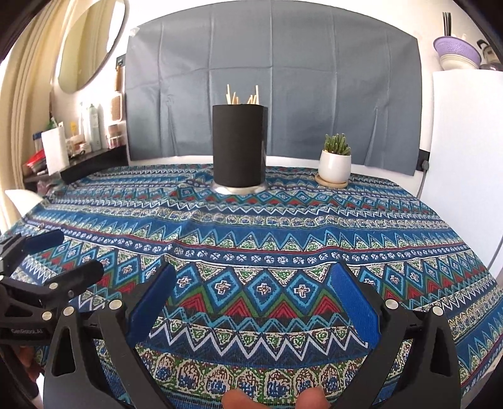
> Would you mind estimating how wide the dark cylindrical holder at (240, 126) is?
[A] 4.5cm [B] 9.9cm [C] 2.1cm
[B] 9.9cm
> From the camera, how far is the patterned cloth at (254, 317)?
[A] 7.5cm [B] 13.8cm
[B] 13.8cm
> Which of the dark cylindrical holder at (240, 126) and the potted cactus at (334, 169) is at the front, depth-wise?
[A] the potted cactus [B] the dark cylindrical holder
[B] the dark cylindrical holder
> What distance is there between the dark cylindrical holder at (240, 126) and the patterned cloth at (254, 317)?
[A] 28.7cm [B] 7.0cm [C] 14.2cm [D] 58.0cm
[A] 28.7cm
